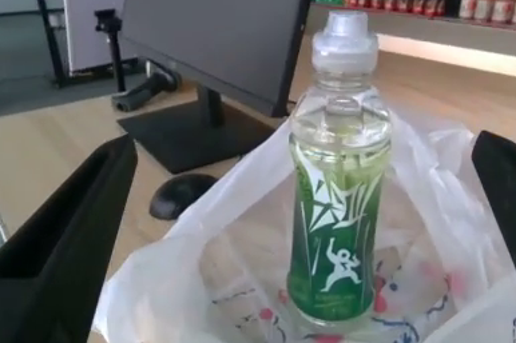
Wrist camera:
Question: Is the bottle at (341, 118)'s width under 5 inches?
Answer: Yes.

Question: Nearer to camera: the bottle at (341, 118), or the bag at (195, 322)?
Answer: Should be the bottle.

